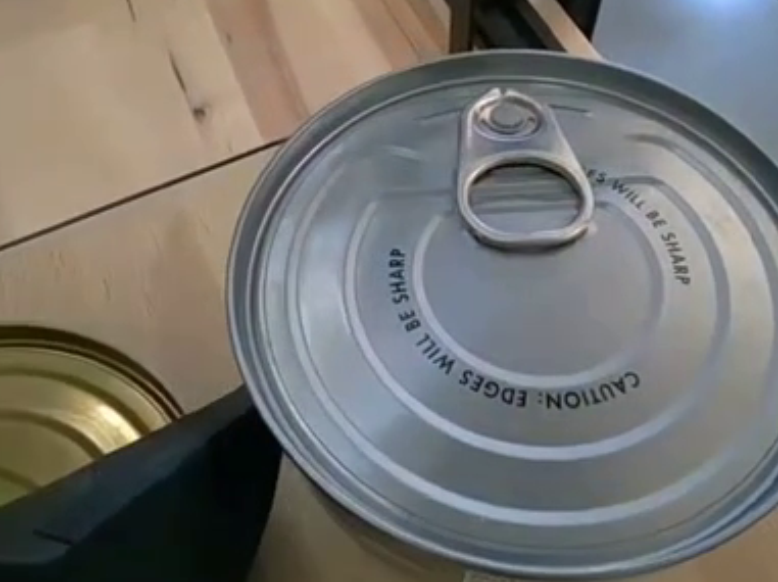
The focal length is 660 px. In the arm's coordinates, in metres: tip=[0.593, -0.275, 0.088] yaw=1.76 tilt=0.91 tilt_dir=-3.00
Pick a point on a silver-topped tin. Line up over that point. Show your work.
Silver-topped tin: pixel (538, 313)
Going straight down, the gripper lands at: (531, 405)
Offset right in the picture ≈ -0.002 m
Offset up in the picture ≈ 0.004 m
Picture right, in the arm's axes = (cos(yaw), sin(yaw)) = (cos(1.76), sin(1.76)) = (-0.188, 0.982)
Picture up, in the arm's axes = (-sin(yaw), cos(yaw)) = (-0.982, -0.188)
Move = offset right · picture right + offset up · picture up = -0.002 · (-0.188, 0.982) + 0.004 · (-0.982, -0.188) = (-0.004, -0.003) m
Target = tip + move = (0.593, -0.275) + (-0.004, -0.003) = (0.589, -0.278) m
Length of the move = √((-0.004)² + (-0.003)²) = 0.005 m
Lined up to begin with (within 0.02 m)? 0.005 < 0.02, so yes
